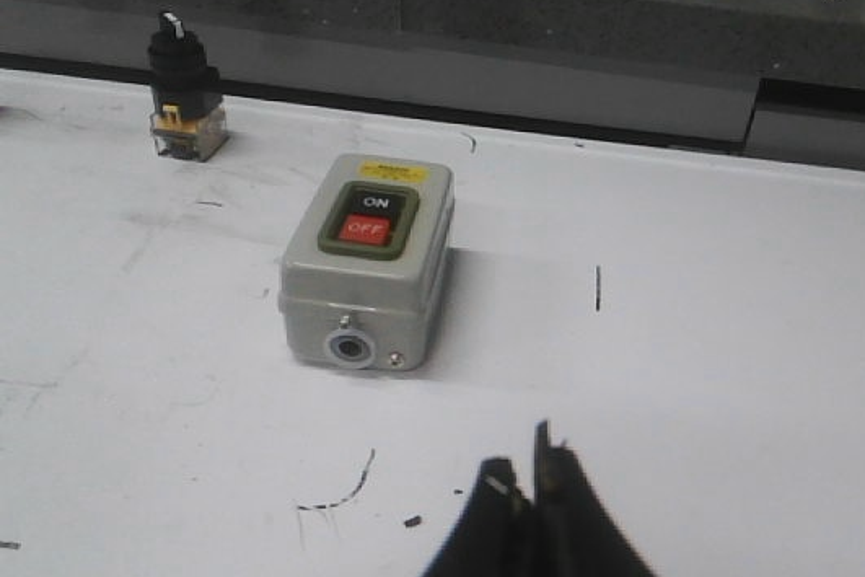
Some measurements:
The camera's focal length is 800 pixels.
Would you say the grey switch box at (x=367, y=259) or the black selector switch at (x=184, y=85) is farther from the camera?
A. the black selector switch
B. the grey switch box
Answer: A. the black selector switch
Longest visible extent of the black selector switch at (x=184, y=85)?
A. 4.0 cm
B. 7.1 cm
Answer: B. 7.1 cm
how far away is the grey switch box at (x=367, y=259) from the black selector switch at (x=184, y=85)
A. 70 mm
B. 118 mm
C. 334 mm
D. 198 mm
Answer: D. 198 mm
